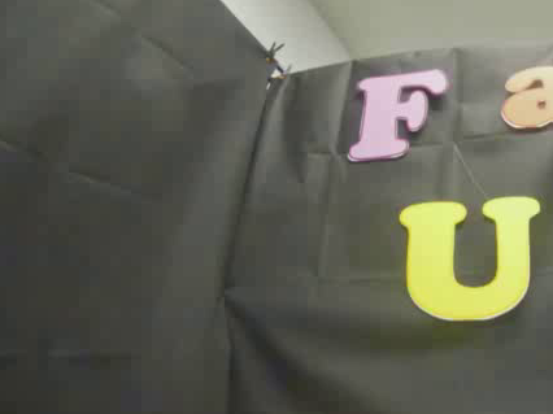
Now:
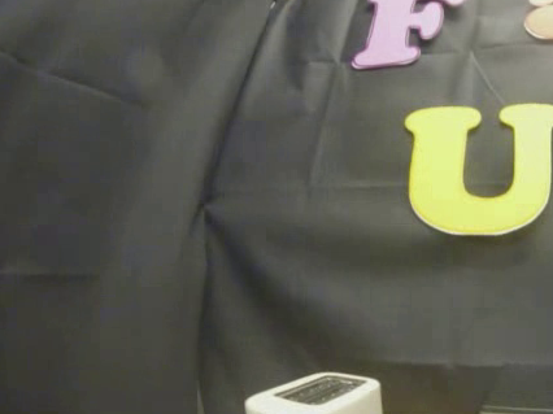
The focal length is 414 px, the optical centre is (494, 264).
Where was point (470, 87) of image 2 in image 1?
[455, 180]
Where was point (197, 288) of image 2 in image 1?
[224, 365]
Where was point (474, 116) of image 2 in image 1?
[460, 210]
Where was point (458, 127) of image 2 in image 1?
[447, 222]
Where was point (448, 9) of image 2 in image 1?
[432, 98]
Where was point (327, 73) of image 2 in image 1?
[325, 165]
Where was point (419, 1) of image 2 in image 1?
[405, 90]
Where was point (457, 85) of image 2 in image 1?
[444, 177]
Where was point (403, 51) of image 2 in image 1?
[393, 143]
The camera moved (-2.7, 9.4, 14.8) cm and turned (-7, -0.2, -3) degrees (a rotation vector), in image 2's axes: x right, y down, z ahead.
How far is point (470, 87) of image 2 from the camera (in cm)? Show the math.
In image 1: (455, 180)
Lens distortion: too large to triangulate
Depth by eye ≈ 97.2 cm
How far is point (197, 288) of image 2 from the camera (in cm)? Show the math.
In image 1: (224, 365)
Lens distortion: too large to triangulate
Depth by eye ≈ 84.8 cm
